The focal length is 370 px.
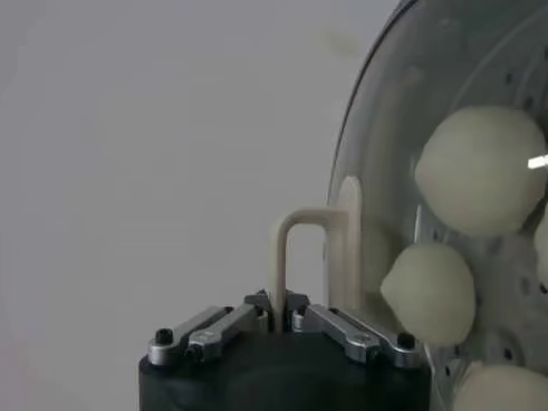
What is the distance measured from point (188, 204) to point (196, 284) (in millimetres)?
116

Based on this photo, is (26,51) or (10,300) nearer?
(10,300)

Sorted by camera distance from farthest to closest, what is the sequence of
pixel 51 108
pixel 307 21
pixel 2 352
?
pixel 307 21, pixel 51 108, pixel 2 352

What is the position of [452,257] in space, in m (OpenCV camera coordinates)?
(0.122, 0.036, 0.255)

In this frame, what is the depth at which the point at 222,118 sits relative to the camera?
0.566m

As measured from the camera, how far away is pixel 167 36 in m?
0.579

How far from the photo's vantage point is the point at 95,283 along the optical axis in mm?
513

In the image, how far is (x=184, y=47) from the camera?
578 millimetres

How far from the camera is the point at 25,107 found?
1.785ft

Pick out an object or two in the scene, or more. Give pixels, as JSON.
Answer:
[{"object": "cover", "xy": [371, 168]}]

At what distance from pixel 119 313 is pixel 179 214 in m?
0.161

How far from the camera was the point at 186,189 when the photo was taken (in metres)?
0.544

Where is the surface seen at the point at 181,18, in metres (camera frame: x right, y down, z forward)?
(-0.150, -0.301, 0.585)

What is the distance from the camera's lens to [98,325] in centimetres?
50.4

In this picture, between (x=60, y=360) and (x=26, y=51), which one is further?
(x=26, y=51)

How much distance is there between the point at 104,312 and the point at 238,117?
1.133 feet

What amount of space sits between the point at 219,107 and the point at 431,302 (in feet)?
1.412

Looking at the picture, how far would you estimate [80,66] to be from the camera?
1.841 feet
